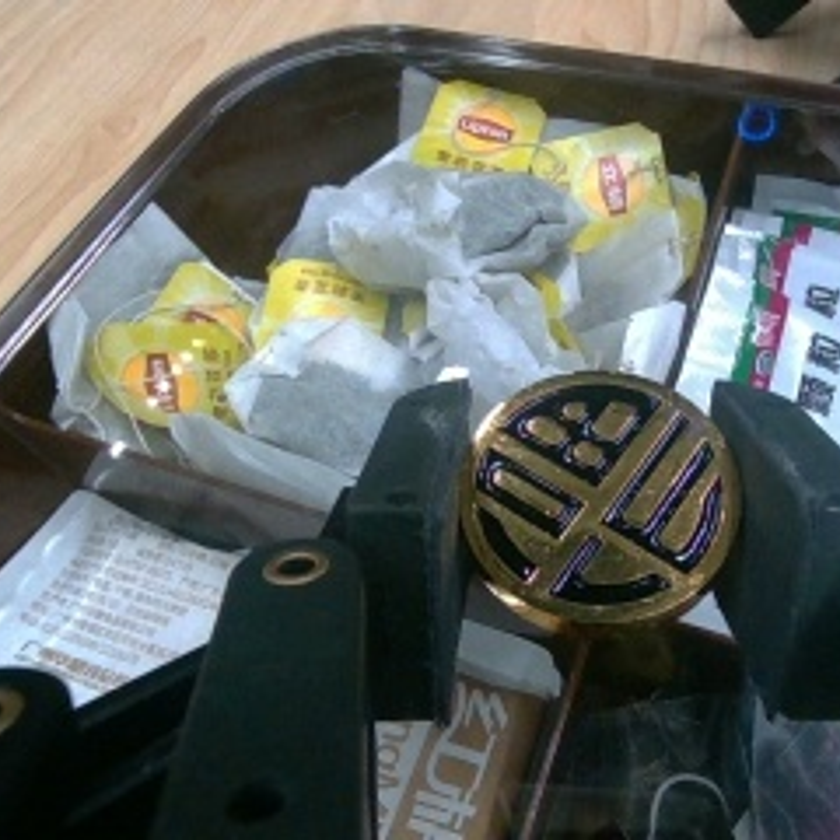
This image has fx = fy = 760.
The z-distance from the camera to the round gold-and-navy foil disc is 7.8 cm.
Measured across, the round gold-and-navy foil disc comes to 2.8 cm.
